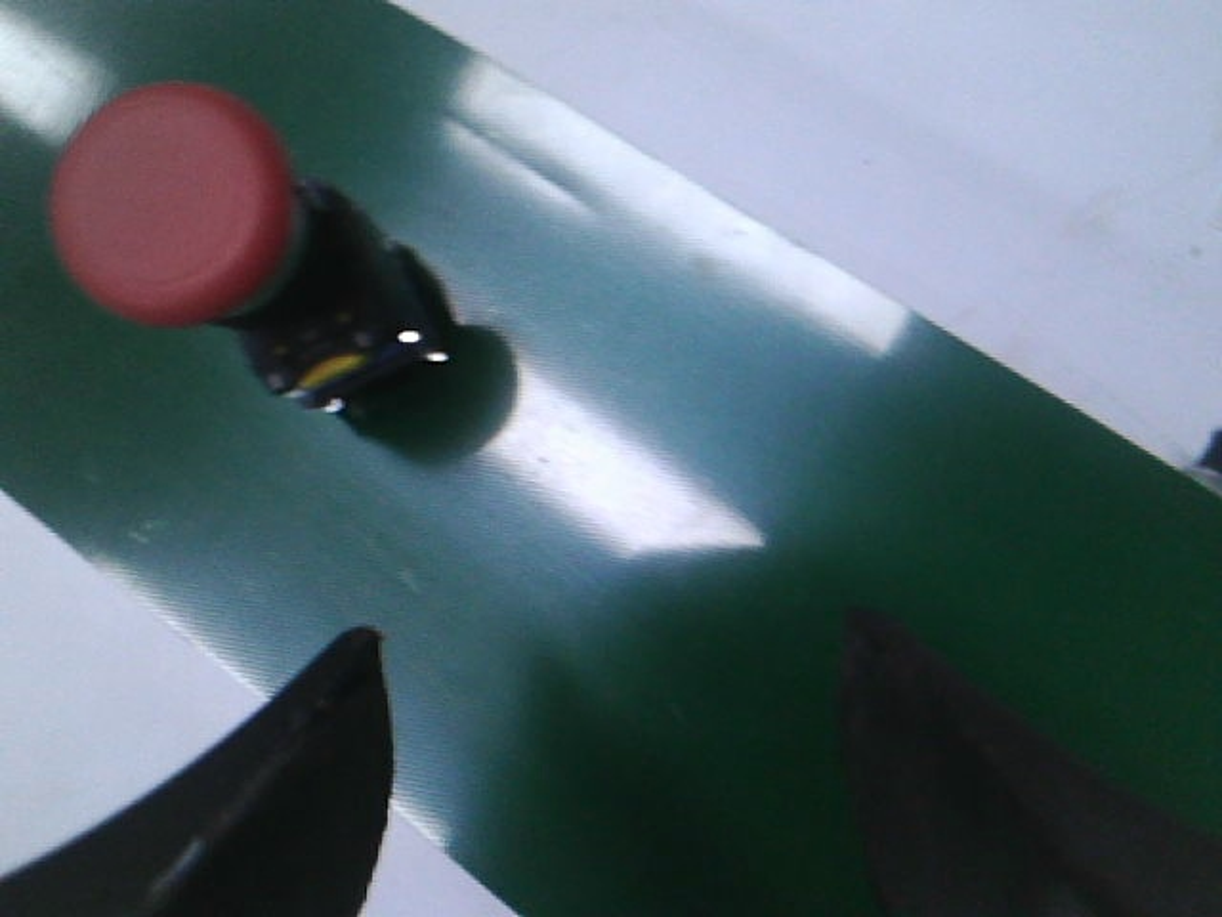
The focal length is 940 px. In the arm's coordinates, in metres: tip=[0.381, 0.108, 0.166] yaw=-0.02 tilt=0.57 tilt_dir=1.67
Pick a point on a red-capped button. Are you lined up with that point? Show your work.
Red-capped button: at (172, 190)
Spot straight below the gripper: (657, 671)
Gap right in the picture ≈ -0.058 m
Gap up in the picture ≈ 0.066 m
Picture right, in the arm's axes = (cos(yaw), sin(yaw)) = (cos(-0.02), sin(-0.02)) = (1.000, -0.020)
Picture up, in the arm's axes = (-sin(yaw), cos(yaw)) = (0.020, 1.000)
Move = gap right × picture right + gap up × picture up = -0.058 × (1.000, -0.020) + 0.066 × (0.020, 1.000) = (-0.057, 0.067) m
Target = tip + move = (0.381, 0.108) + (-0.057, 0.067) = (0.324, 0.175) m
Distance to move = √((-0.057)² + 0.067²) = 0.088 m
Lined up (within 0.02 m)? 0.088 ≥ 0.02, so no
